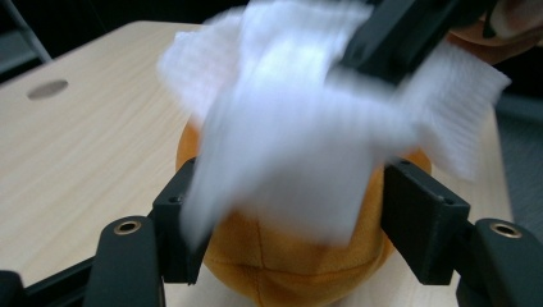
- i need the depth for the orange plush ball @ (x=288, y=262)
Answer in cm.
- 8.2cm
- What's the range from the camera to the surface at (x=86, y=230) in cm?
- 20.0cm
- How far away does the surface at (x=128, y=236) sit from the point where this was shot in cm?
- 6.1cm
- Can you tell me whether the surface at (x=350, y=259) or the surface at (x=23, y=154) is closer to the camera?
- the surface at (x=350, y=259)
